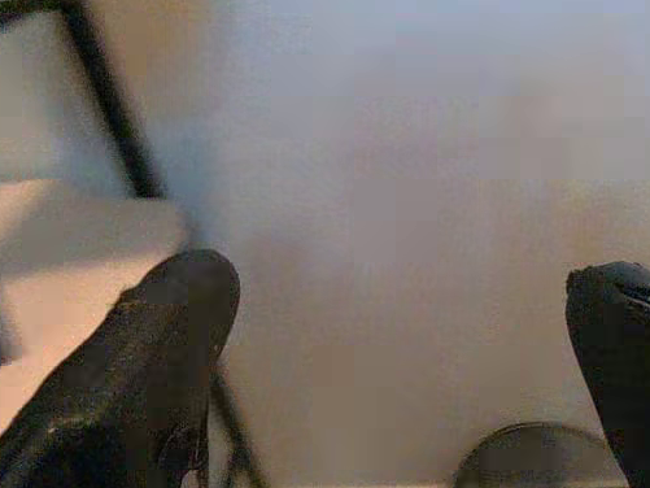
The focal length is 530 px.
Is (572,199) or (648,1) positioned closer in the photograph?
(648,1)

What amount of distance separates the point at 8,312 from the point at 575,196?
0.491 m

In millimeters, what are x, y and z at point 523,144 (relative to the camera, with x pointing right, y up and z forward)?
(187, 93, 489)

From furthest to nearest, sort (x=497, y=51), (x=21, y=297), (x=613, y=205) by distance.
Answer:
(x=613, y=205)
(x=497, y=51)
(x=21, y=297)

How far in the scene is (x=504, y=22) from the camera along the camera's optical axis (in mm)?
428

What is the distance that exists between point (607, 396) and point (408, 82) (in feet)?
1.369

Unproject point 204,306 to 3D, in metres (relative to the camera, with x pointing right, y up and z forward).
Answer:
(-0.019, -0.010, 0.085)

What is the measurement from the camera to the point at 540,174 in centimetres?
50.4

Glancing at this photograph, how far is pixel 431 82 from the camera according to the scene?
0.462 metres

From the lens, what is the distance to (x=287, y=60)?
0.462 m

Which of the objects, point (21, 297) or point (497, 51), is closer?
point (21, 297)

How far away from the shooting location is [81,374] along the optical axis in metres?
0.064

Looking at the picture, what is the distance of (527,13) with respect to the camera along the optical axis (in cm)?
42.2

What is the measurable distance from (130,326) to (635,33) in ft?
1.603

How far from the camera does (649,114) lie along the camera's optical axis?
18.11 inches

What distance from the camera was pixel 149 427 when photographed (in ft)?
0.215

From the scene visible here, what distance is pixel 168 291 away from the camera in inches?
3.15

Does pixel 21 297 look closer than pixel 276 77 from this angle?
Yes

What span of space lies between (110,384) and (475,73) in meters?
0.452

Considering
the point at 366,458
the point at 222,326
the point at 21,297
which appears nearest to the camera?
the point at 222,326

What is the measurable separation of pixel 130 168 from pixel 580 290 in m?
0.467

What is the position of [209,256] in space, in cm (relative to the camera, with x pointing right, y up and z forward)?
(-2.1, -0.2, 9.7)

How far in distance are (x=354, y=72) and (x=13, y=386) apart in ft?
1.125
